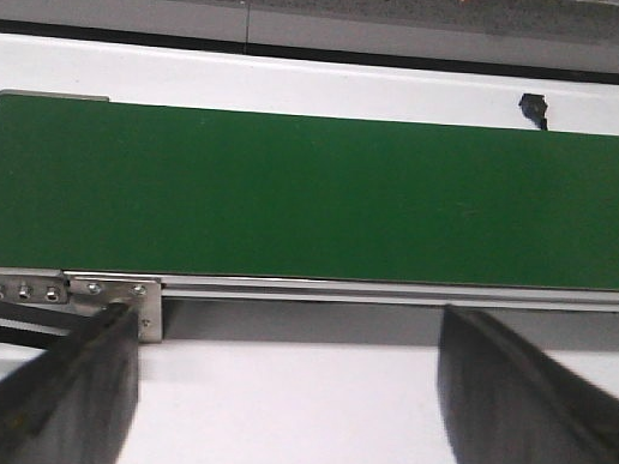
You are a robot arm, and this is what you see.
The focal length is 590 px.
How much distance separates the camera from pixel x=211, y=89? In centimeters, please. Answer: 55.0 centimeters
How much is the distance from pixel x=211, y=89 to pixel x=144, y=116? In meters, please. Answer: 0.152 meters
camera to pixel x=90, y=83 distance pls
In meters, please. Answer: 0.531 meters
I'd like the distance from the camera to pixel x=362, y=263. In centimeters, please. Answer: 35.4 centimeters
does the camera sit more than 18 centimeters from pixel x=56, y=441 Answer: no
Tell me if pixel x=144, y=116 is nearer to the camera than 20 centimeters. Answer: no
